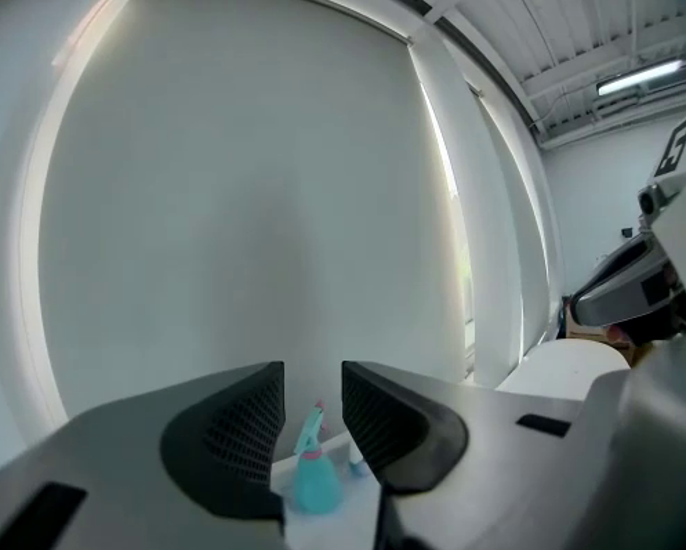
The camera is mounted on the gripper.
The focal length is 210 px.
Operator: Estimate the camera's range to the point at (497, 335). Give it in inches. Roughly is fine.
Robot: Approx. 36 in
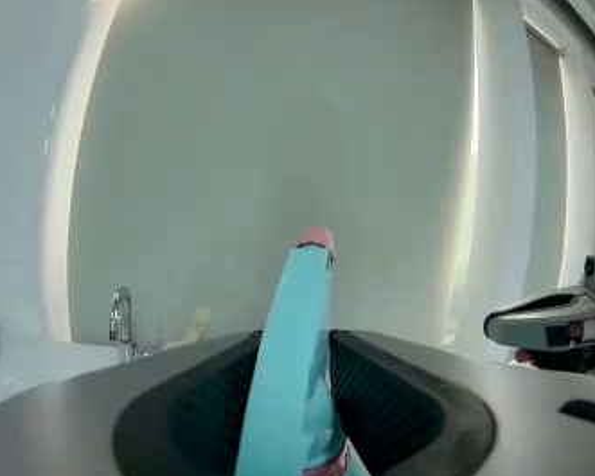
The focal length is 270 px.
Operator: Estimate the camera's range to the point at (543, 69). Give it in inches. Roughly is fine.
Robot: Approx. 44 in
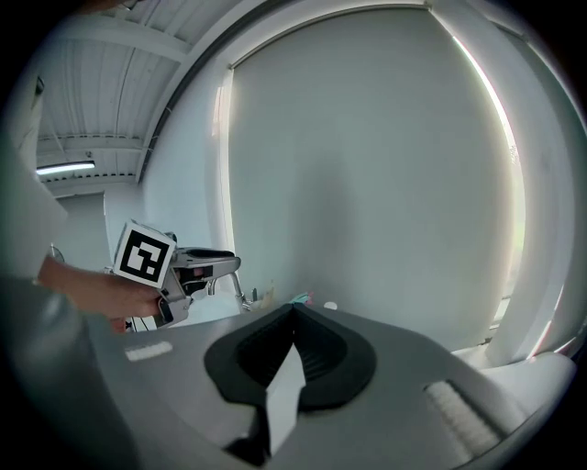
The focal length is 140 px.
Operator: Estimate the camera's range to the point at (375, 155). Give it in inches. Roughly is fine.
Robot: Approx. 17 in
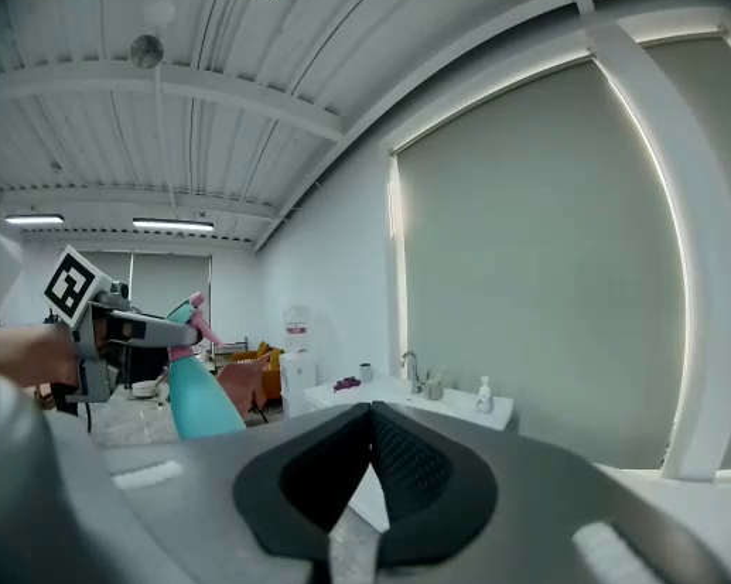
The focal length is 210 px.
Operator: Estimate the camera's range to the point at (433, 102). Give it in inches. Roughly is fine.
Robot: Approx. 43 in
